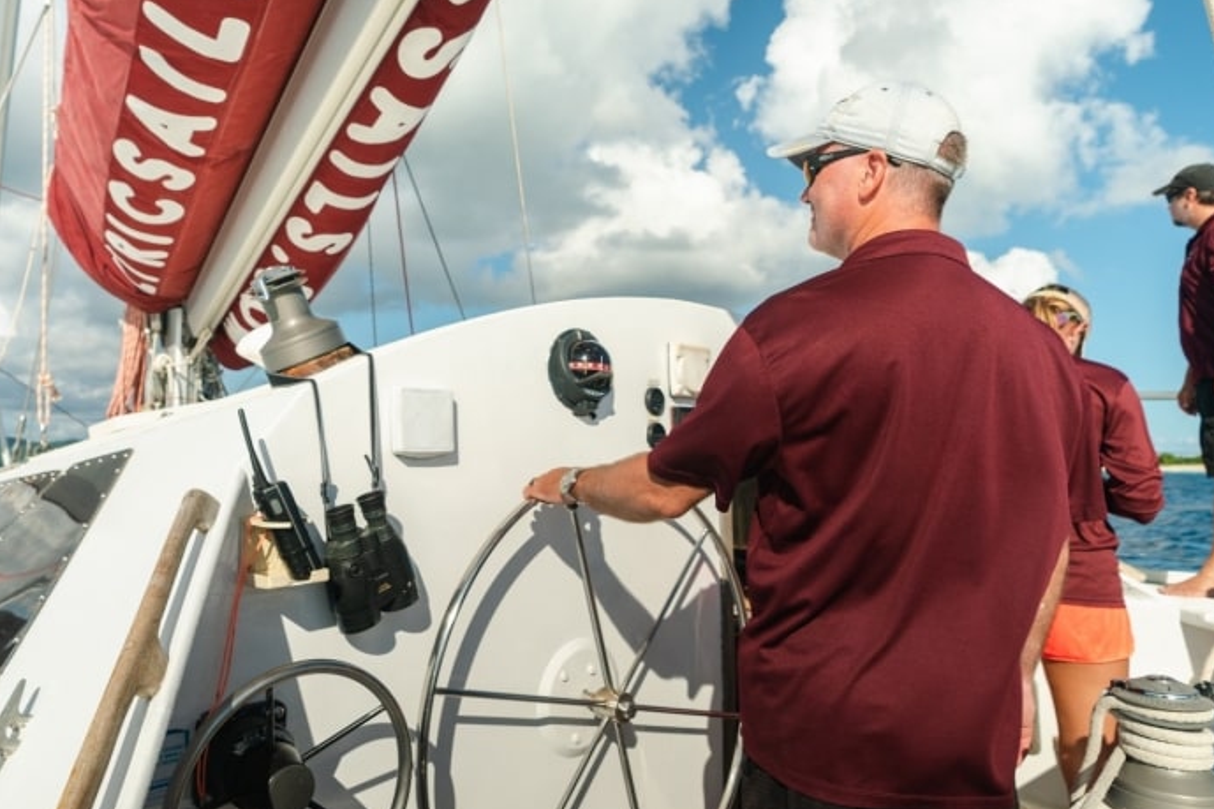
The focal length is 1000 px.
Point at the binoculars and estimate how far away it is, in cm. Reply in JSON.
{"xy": [367, 564], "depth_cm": 135.4}
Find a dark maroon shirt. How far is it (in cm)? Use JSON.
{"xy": [887, 524], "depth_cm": 122.9}
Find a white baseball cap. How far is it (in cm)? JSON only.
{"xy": [887, 126], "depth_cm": 134.8}
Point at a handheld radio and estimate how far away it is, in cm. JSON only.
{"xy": [282, 517], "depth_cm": 128.1}
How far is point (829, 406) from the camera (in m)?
1.216
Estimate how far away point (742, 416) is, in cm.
122.7
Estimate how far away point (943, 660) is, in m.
1.238
